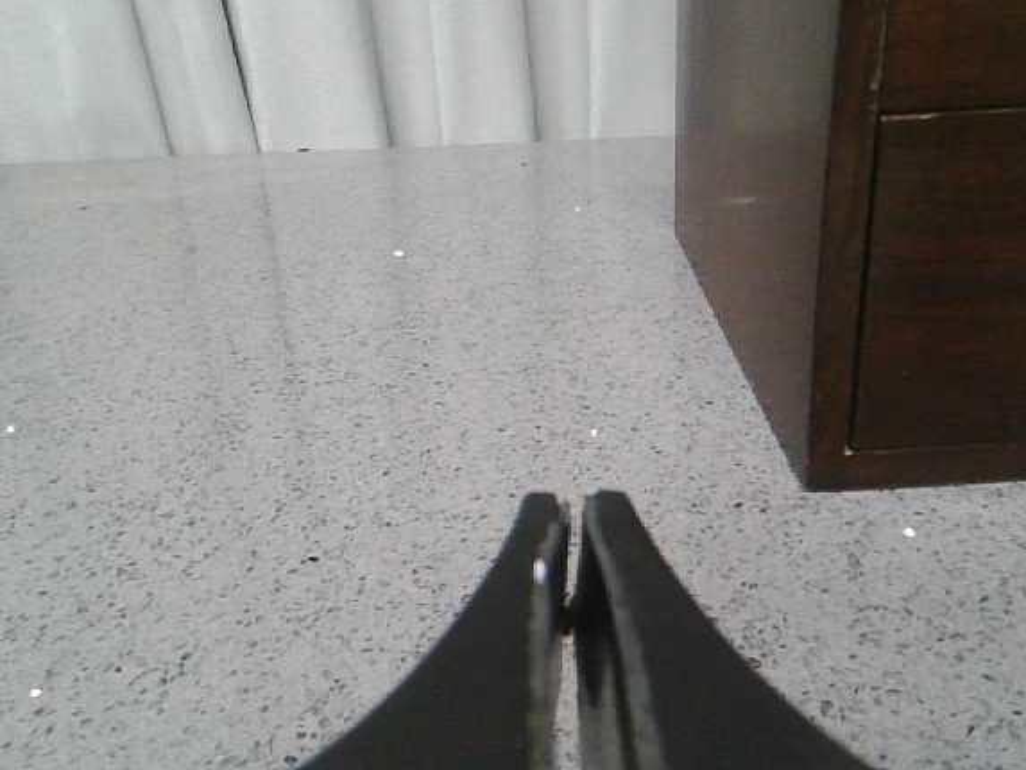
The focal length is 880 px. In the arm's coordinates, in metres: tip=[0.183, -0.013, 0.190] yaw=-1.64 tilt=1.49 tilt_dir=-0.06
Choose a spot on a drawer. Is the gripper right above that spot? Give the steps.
Drawer: pixel (1003, 0)
Spot straight below the gripper: below the image
Error right in the image ≈ 0.109 m
Error up in the image ≈ 0.136 m
Image right, in the arm's axes = (cos(yaw), sin(yaw)) = (cos(-1.64), sin(-1.64)) = (-0.069, -0.998)
Image up, in the arm's axes = (-sin(yaw), cos(yaw)) = (0.998, -0.069)
Move = error right * image right + error up * image up = 0.109 * (-0.069, -0.998) + 0.136 * (0.998, -0.069) = (0.128, -0.118) m
New position = tip + move = (0.183, -0.013) + (0.128, -0.118) = (0.311, -0.131) m
Length of the move = sqrt(0.128^2 + (-0.118)^2) = 0.174 m
Lined up (within 0.02 m)? 0.174 >= 0.02, so no
